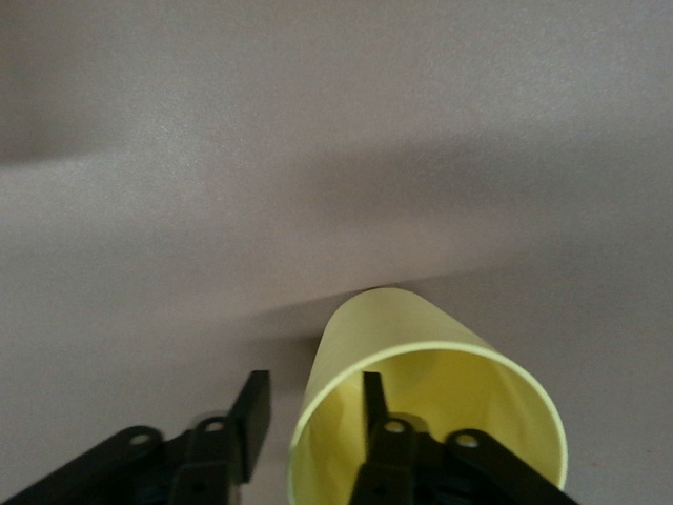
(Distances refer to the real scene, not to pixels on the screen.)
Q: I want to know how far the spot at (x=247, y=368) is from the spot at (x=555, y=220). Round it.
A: That's roughly 15 cm.
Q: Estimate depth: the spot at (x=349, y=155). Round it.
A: Around 17 cm.
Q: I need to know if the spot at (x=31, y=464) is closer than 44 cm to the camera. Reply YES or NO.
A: YES
